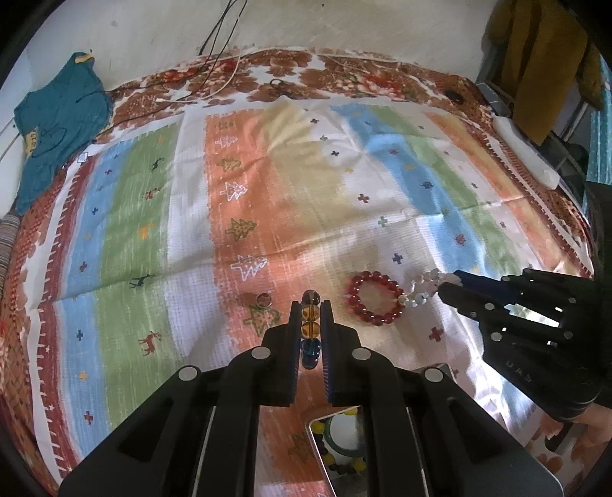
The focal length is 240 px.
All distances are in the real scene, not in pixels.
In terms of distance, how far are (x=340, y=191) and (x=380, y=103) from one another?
44.1cm

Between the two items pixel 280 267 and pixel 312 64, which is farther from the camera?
pixel 312 64

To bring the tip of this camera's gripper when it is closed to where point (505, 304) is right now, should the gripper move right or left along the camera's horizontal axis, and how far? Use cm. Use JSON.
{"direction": "right", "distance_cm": 14.1}

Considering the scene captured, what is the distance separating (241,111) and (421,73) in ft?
2.72

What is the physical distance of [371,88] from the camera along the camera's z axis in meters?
0.62

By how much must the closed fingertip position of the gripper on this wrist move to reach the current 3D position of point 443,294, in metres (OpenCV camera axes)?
(0.100, -0.003, 0.024)

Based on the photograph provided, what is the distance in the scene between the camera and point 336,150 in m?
0.41

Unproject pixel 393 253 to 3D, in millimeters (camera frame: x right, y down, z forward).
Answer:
(113, 2, 308)

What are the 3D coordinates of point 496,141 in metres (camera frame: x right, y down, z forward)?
(0.734, -0.437, 0.628)

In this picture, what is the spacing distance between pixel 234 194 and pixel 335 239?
0.537ft

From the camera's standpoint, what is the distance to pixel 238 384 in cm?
6.1

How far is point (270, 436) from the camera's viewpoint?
0.18 metres

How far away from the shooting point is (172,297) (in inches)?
9.06

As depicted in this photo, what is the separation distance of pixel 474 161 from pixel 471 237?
1.071 ft

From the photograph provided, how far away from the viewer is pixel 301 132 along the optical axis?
426 mm

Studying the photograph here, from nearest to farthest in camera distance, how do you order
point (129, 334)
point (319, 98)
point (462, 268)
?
point (129, 334) → point (462, 268) → point (319, 98)

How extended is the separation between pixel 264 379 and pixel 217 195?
31.1cm

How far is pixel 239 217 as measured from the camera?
0.31 metres

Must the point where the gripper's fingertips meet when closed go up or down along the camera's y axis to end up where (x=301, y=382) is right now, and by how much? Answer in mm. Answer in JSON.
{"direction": "down", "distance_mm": 100}

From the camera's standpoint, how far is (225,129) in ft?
1.35

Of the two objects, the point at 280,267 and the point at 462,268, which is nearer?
the point at 280,267

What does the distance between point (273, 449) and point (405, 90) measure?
3.238 ft

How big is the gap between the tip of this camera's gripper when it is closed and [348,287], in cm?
15.7

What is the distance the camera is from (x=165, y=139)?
0.38m

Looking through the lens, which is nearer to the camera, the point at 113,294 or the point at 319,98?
the point at 113,294

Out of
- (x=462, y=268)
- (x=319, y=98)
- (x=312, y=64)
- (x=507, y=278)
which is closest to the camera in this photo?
(x=507, y=278)

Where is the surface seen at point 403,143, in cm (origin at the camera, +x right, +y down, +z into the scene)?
(21.1, -24.7, 46.3)
